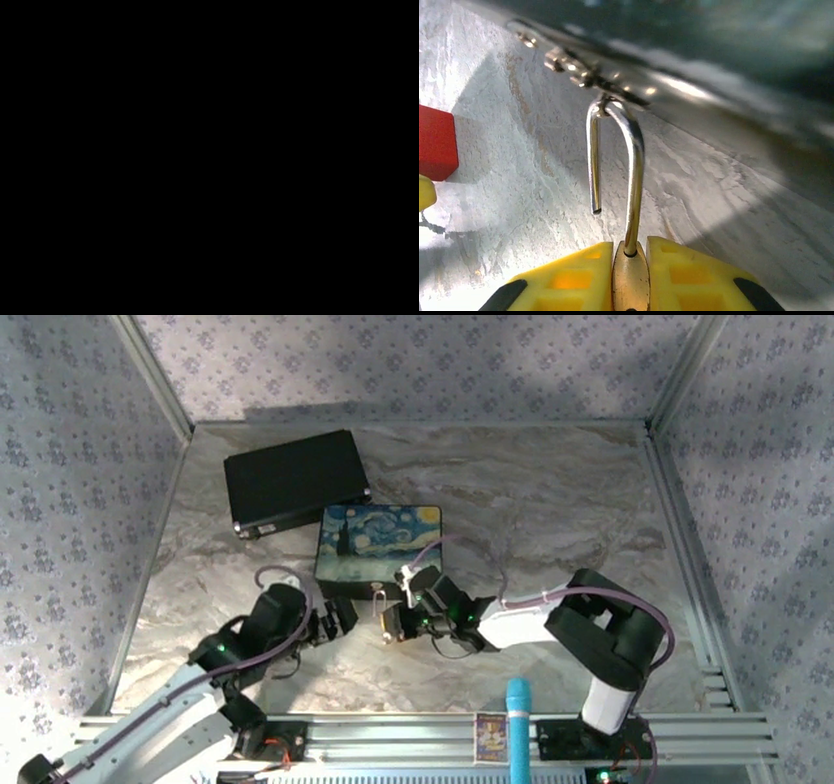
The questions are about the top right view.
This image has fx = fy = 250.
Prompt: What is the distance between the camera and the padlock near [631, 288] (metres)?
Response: 0.078 metres.

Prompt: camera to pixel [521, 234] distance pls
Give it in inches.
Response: 6.3 inches.

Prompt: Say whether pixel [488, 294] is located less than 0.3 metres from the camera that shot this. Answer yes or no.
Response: Yes.

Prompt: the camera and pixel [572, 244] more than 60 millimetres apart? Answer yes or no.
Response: Yes.

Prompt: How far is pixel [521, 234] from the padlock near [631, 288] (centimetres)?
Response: 10.6 centimetres.

